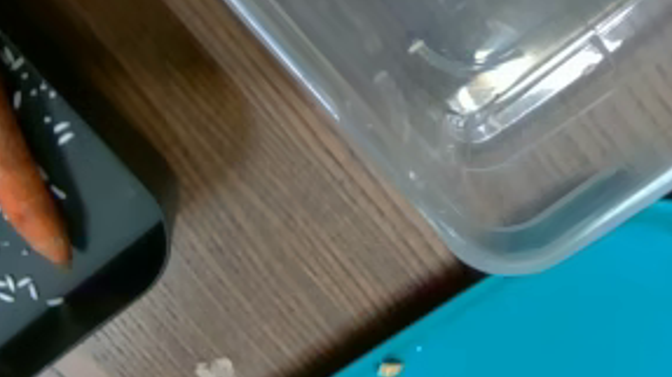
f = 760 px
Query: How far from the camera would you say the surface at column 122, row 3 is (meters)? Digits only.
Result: 0.266
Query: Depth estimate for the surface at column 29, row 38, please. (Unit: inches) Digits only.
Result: 10.7
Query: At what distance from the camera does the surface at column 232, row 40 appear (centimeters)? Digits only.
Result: 26.9
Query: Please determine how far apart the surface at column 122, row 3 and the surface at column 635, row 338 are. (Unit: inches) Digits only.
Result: 9.0
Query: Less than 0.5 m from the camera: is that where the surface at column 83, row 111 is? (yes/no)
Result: Yes.
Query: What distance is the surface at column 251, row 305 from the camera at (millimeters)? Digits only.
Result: 303
